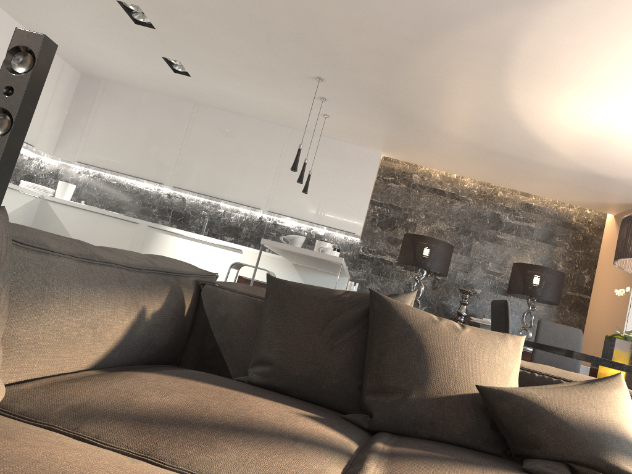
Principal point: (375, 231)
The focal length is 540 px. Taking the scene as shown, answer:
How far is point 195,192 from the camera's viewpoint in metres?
6.25

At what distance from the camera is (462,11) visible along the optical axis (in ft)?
10.4

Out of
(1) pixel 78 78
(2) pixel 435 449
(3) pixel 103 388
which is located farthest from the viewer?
(1) pixel 78 78

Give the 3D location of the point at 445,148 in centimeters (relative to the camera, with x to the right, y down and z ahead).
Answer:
(73, -87, 568)

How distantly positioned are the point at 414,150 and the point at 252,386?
4839 mm

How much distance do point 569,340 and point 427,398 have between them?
3.35m

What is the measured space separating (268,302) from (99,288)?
0.49 meters

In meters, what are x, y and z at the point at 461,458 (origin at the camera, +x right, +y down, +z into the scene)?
(0.18, 0.49, 1.16)

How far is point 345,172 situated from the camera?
634 cm

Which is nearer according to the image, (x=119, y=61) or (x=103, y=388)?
(x=103, y=388)

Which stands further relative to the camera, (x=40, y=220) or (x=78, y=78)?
(x=78, y=78)

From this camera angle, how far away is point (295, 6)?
3.60 meters

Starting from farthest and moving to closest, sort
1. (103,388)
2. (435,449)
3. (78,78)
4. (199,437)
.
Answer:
(78,78), (435,449), (103,388), (199,437)

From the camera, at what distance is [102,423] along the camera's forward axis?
96cm

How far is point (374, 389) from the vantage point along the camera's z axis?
1371 millimetres

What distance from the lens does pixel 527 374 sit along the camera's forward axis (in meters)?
1.59

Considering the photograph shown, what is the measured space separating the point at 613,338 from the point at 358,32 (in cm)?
261

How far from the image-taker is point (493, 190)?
6720mm

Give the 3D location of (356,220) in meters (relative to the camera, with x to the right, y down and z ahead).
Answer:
(-0.22, -0.13, 6.26)

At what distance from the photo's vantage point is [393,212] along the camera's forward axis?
6648 millimetres

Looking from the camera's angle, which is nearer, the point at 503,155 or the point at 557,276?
the point at 503,155

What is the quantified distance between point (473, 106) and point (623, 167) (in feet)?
5.22

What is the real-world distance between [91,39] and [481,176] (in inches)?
169
